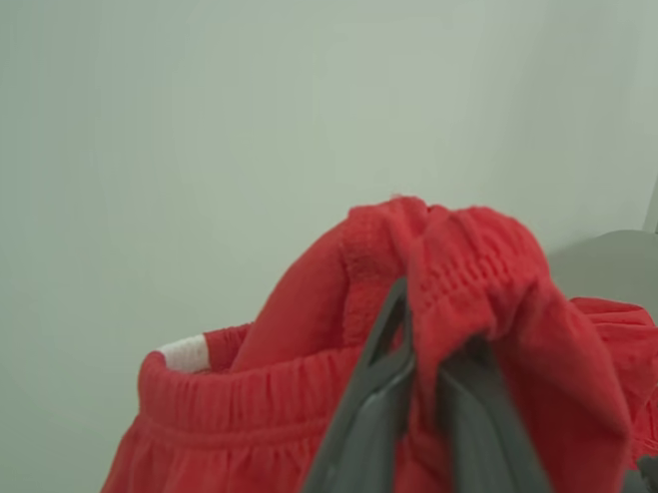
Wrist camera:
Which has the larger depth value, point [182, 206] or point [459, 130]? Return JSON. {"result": "point [459, 130]"}
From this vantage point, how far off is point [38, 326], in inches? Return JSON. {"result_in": 18.1}
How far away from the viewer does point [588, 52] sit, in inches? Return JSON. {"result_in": 37.3}
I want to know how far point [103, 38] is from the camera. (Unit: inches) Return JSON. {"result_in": 16.7}
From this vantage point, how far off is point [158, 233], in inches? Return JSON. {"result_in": 19.9}
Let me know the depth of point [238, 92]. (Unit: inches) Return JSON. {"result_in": 20.2}
